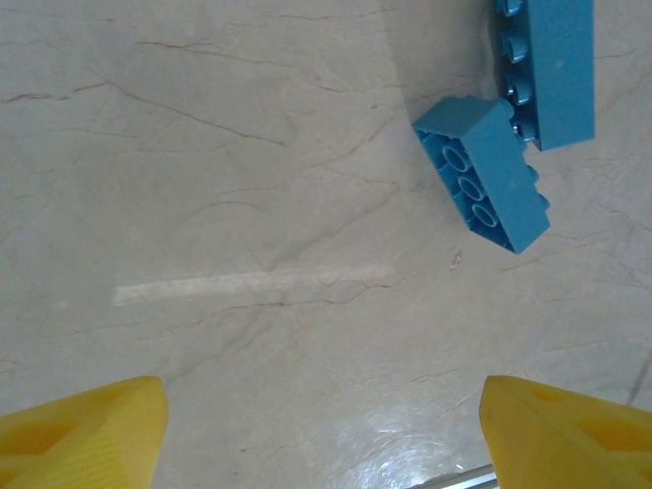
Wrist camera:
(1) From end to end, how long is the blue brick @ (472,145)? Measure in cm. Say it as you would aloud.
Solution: Seven centimetres.
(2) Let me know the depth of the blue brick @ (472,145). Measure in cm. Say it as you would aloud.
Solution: Fourteen centimetres.
